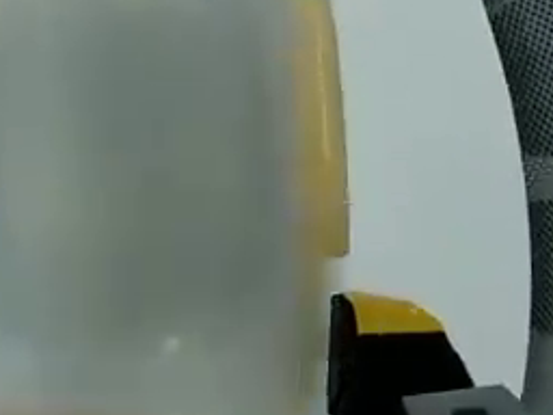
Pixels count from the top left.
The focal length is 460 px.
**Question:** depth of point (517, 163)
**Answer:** Approx. 199 millimeters

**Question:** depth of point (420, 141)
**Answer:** Approx. 187 millimeters

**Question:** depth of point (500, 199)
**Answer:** Approx. 196 millimeters

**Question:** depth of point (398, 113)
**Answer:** Approx. 184 millimeters

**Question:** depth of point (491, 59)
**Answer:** Approx. 196 millimeters

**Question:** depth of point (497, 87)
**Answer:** Approx. 197 millimeters

